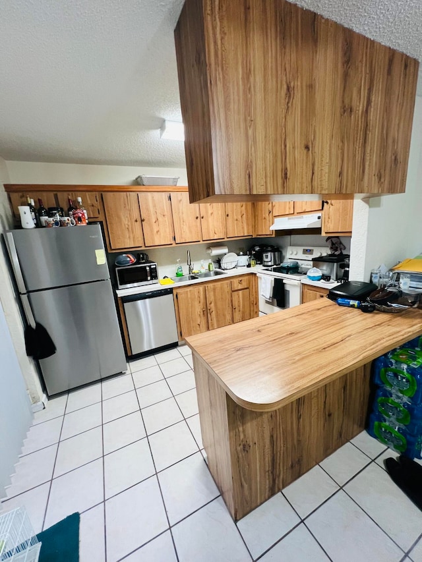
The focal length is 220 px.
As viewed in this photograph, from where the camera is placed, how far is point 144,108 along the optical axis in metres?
1.59

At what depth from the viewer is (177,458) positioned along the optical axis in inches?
60.4

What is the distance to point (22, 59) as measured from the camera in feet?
3.57

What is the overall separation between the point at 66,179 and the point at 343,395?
3473mm

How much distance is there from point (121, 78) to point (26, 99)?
0.65 metres

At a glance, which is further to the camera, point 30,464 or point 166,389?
point 166,389

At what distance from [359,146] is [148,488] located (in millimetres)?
2335

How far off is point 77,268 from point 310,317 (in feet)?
7.08

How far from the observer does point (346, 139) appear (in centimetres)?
109

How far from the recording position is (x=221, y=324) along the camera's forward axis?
10.8 ft

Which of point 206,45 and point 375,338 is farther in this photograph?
point 375,338

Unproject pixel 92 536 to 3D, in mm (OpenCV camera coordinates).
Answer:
(-634, 1370, 1165)

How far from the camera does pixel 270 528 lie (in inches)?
44.9

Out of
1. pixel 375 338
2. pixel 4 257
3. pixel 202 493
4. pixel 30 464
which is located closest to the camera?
pixel 375 338

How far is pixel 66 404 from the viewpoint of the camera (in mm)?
2186

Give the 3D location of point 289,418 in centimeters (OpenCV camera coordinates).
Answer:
(44, 76, 121)

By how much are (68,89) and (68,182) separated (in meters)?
1.55

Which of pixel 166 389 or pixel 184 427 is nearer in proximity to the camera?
pixel 184 427

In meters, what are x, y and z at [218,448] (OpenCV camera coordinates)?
(0.04, 0.92, 1.20)

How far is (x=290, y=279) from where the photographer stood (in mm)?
2789

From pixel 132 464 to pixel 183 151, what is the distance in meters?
2.93

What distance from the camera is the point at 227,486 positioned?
1.17 metres

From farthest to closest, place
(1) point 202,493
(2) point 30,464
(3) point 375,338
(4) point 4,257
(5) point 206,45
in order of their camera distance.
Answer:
(4) point 4,257 > (2) point 30,464 > (1) point 202,493 > (3) point 375,338 > (5) point 206,45
